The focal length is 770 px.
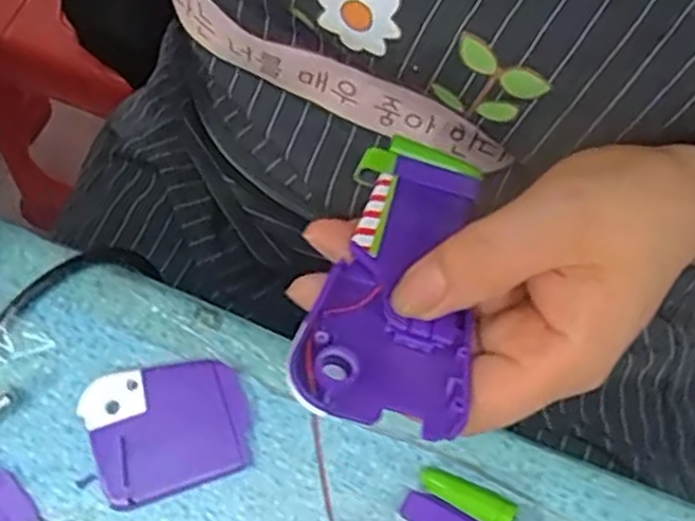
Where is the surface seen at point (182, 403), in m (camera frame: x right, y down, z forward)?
(-0.066, 0.057, 0.306)

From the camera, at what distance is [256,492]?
301mm

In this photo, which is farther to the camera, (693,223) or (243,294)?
(243,294)

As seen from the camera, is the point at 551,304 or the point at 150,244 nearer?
the point at 551,304

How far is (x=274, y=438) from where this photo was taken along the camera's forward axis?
30.9 cm

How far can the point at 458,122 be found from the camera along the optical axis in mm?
336

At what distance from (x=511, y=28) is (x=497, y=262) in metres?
0.088

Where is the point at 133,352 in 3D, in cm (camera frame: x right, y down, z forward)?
(-8.9, 3.8, 31.8)

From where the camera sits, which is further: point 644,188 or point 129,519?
point 129,519

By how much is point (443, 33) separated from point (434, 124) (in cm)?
6.9

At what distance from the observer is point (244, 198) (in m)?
0.439

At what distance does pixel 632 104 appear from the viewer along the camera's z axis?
27.4 cm

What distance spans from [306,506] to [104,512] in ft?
0.255

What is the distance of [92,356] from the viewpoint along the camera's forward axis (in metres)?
0.316

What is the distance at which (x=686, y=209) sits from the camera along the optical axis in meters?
0.237

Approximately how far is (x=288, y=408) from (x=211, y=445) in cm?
3.4

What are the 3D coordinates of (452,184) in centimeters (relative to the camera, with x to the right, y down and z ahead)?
(3.9, -2.8, 28.6)

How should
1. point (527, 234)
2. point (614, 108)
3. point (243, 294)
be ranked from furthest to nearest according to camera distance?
point (243, 294) → point (614, 108) → point (527, 234)

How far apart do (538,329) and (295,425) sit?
0.398 ft

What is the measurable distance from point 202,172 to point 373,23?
0.726ft

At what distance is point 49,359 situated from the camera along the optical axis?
31.3 centimetres

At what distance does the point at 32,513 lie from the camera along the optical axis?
28.8cm

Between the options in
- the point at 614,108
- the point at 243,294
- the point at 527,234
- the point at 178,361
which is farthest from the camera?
the point at 243,294
